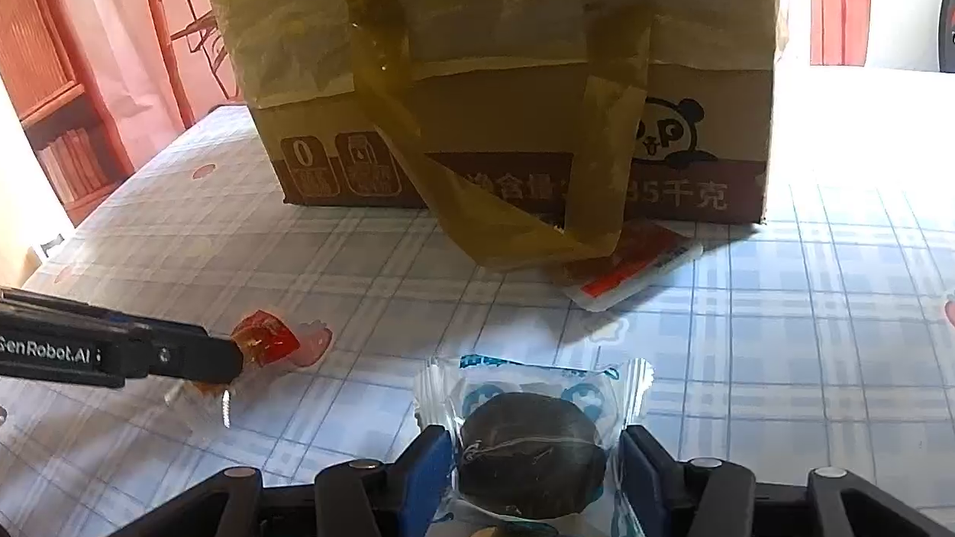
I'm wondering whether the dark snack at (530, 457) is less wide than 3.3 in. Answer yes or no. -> yes
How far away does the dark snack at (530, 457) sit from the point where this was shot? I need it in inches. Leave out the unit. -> 5.0
